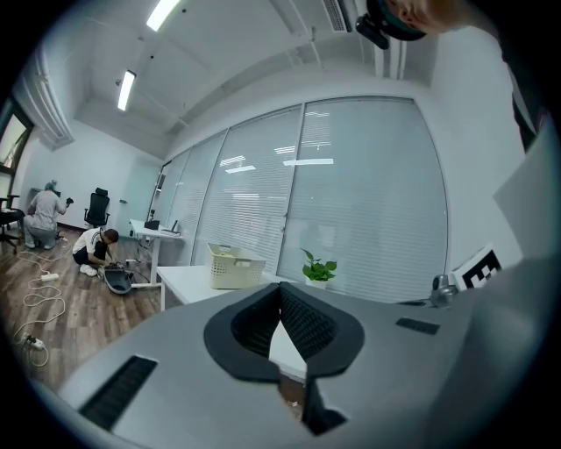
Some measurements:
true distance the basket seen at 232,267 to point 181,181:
2282mm.
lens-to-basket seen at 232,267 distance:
510mm.
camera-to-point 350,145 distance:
833mm.
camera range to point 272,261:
925mm.
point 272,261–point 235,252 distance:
268mm.
